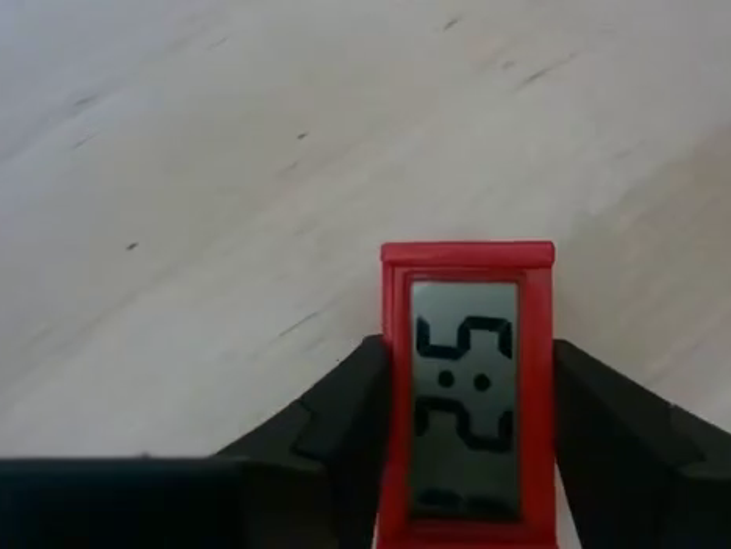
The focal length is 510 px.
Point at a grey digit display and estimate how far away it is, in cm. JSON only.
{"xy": [464, 313], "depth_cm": 9.8}
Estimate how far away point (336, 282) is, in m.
0.113
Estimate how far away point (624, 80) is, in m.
0.120
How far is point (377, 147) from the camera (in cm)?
11.8
